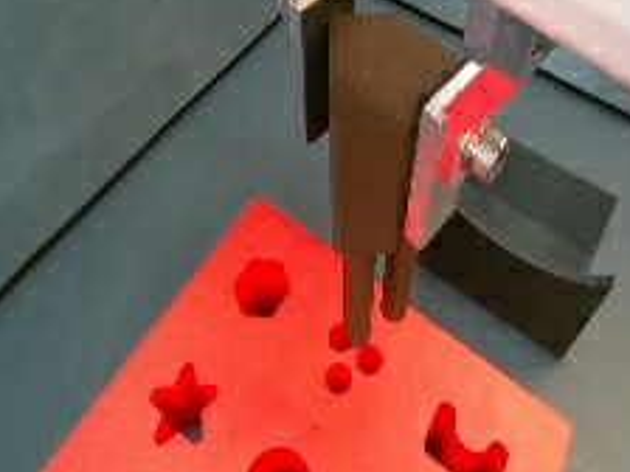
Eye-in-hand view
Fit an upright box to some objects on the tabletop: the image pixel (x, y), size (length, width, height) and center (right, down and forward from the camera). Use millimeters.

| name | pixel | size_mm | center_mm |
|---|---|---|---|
| black curved block | [524, 245] | [112, 109, 63] | [159, -7, 322] |

